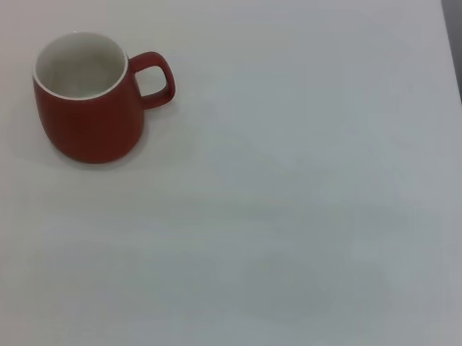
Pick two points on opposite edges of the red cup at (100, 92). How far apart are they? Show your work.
Real size ≈ 11.0 cm
Edge pixels: (78, 160), (116, 43)
Size in pixels = √((116 - 78)² + (160 - 43)²) = 123 px
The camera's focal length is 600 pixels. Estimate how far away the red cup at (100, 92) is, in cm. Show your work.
Distance = focal length × real size / size in pixels = 600 × 11.0 / 123 = 53.7 cm
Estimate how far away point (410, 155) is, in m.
0.561
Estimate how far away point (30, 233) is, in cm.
51.9
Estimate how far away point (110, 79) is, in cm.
55.5
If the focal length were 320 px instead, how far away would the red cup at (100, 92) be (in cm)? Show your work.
Distance = focal length × real size / size in pixels = 320 × 11.0 / 123 = 28.6 cm
